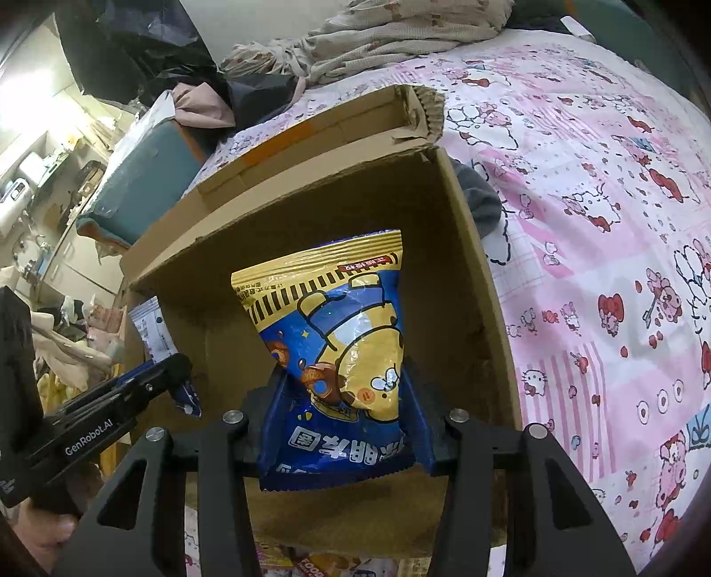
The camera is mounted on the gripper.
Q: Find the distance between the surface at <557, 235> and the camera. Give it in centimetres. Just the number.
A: 17.4
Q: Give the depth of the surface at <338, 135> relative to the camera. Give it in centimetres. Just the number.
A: 26.3
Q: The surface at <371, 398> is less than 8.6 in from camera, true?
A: Yep
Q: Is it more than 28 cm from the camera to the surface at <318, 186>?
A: Nope
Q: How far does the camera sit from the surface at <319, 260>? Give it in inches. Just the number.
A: 4.4
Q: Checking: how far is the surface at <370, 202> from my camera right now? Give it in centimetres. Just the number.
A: 14.8
